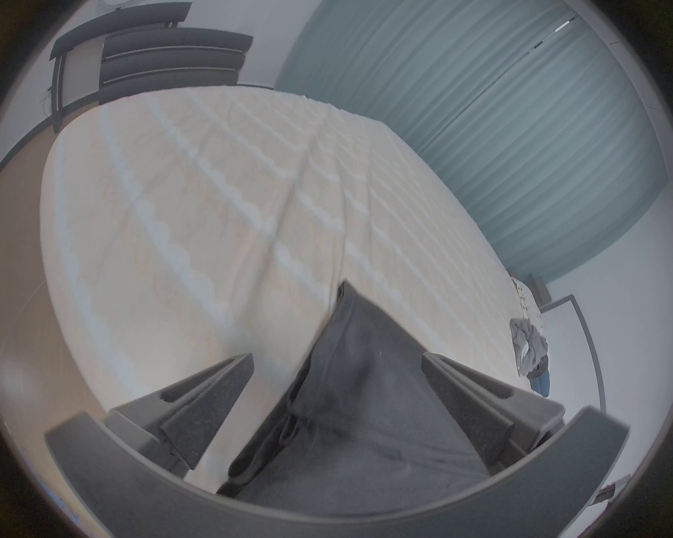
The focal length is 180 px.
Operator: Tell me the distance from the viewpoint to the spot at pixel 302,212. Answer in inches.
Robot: About 8 inches from the camera.
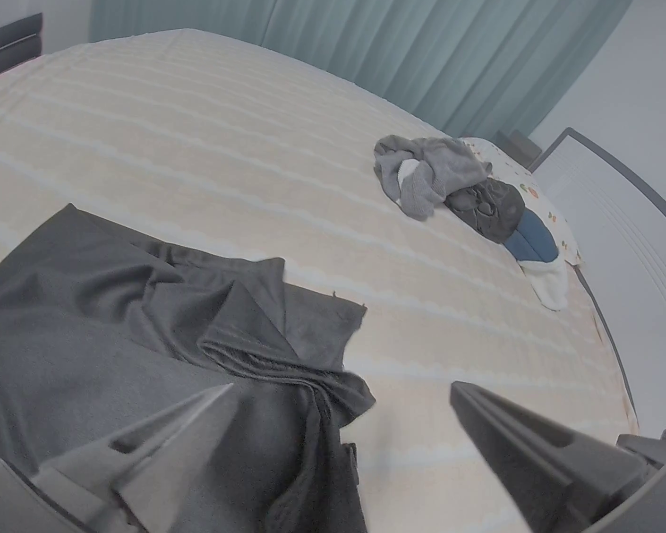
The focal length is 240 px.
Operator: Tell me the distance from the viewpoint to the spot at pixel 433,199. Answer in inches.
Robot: About 14 inches from the camera.
